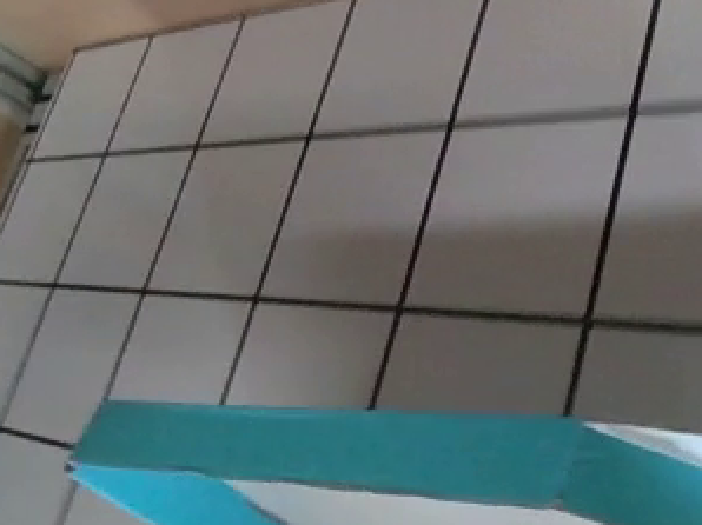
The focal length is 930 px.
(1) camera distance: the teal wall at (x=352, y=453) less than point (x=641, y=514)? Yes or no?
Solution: No
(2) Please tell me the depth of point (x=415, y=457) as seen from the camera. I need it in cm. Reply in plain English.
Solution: From where the picture was taken, point (x=415, y=457) is about 24.3 cm away.
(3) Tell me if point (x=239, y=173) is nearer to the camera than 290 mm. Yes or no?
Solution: No
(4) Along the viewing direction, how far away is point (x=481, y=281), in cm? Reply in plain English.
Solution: Looking through the camera, point (x=481, y=281) is about 42.2 cm away.
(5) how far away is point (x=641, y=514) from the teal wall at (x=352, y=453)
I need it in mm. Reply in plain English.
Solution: The real-world distance between the teal wall at (x=352, y=453) and point (x=641, y=514) is approximately 85 mm.
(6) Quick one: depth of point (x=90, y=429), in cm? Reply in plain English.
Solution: Relative to the camera, point (x=90, y=429) sits at a depth of 33.7 cm.
